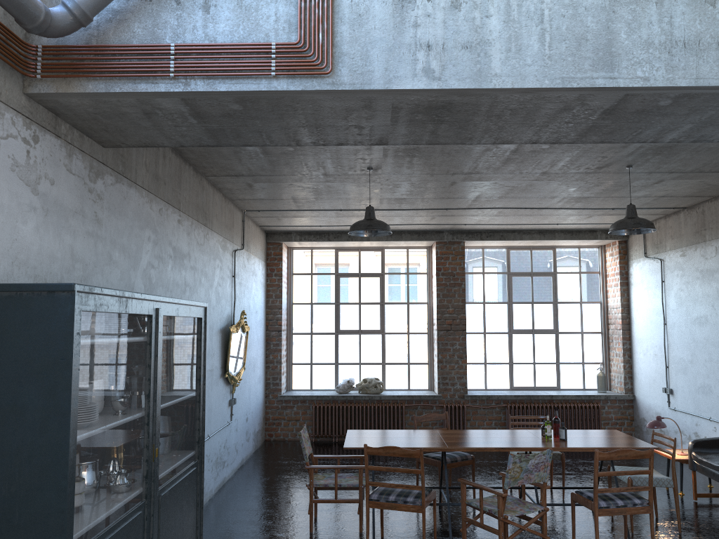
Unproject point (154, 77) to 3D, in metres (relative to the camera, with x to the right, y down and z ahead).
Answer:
(-1.17, -1.09, 3.55)

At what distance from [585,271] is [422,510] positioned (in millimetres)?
8209

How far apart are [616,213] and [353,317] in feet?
17.3

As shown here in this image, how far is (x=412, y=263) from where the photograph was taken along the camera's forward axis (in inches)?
496

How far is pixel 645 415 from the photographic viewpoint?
10982 millimetres

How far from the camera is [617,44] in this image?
11.5ft

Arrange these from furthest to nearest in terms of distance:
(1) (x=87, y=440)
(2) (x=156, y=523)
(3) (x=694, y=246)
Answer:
(3) (x=694, y=246)
(2) (x=156, y=523)
(1) (x=87, y=440)

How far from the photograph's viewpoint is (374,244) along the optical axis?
481 inches

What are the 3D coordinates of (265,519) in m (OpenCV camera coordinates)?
(-1.03, 2.73, 6.78)

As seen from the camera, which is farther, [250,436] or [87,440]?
[250,436]

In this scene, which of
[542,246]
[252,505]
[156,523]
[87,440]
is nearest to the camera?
[87,440]

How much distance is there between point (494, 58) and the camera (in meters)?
3.52

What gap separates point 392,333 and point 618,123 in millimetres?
8684

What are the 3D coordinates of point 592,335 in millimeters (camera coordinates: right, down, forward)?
(4630, 1320, 12386)

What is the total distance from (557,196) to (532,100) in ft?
17.3

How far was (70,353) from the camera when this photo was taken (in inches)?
113

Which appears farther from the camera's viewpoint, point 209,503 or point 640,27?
point 209,503

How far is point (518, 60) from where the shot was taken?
3515mm

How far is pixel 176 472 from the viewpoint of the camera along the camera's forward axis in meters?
4.52

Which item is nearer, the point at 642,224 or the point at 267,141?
the point at 267,141

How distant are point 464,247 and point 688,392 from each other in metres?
4.45

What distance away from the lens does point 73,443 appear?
291 cm

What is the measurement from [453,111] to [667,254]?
7.71 metres
